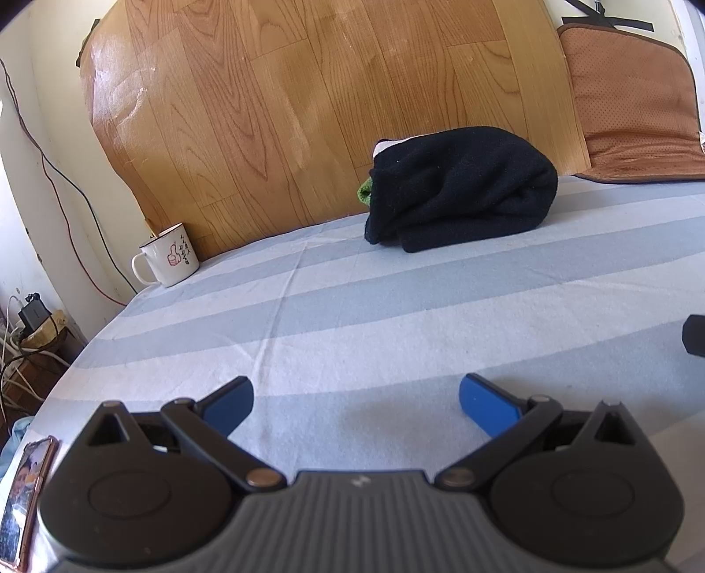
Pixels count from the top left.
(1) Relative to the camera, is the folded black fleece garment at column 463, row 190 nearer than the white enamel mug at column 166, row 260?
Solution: Yes
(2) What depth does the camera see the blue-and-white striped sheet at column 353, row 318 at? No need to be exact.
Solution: Roughly 24 cm
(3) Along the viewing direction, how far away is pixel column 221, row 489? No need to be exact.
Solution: Roughly 5 cm
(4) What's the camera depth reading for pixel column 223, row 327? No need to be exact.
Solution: Roughly 30 cm
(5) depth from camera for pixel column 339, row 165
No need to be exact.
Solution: Roughly 46 cm
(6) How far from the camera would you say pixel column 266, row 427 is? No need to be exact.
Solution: Roughly 17 cm
